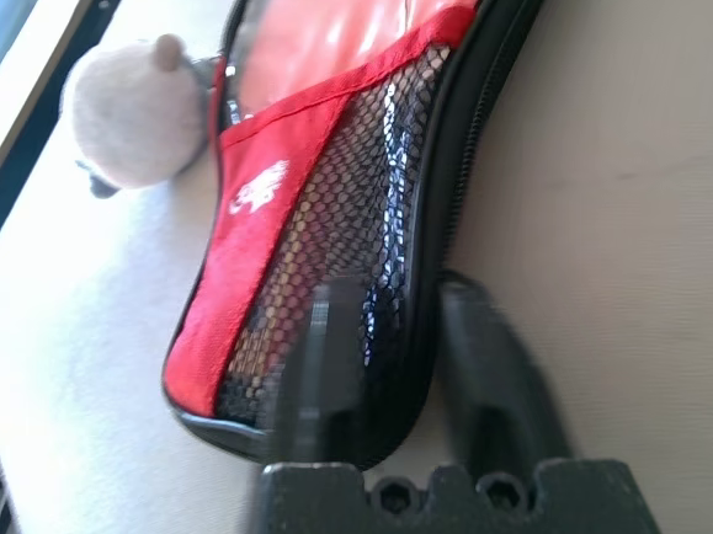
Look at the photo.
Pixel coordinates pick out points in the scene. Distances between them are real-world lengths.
- How far is point column 350, row 42 to point column 185, row 179?
- Roughly 160 mm in a straight line.
- Depth estimate for point column 330, row 268, please.
- It's roughly 140 mm from the lens.
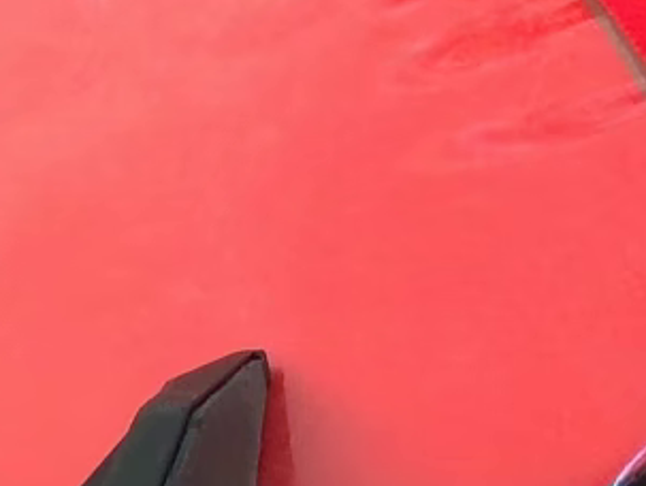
- How far is the round red rubber-faced ping-pong paddle located at column 256, row 235 to point column 178, row 295?
- Roughly 17 mm in a straight line.
- Depth estimate for the round red rubber-faced ping-pong paddle located at column 256, row 235, please.
- It's roughly 153 mm from the lens.
